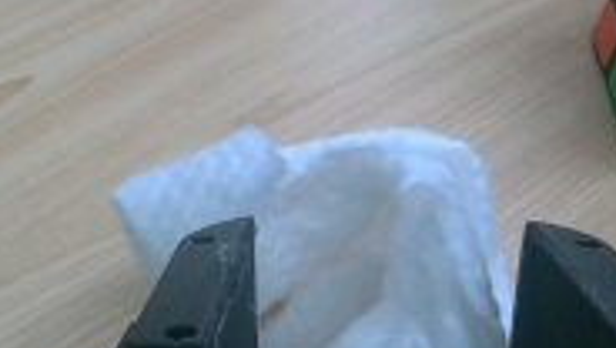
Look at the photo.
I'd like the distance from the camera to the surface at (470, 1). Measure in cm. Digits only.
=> 23.7
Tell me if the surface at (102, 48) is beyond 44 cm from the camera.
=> nope
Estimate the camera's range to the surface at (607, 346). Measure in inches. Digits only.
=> 2.9
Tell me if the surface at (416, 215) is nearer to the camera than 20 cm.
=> yep
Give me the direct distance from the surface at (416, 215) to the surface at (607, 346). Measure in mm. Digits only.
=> 31
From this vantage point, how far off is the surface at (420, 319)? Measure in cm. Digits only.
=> 9.3
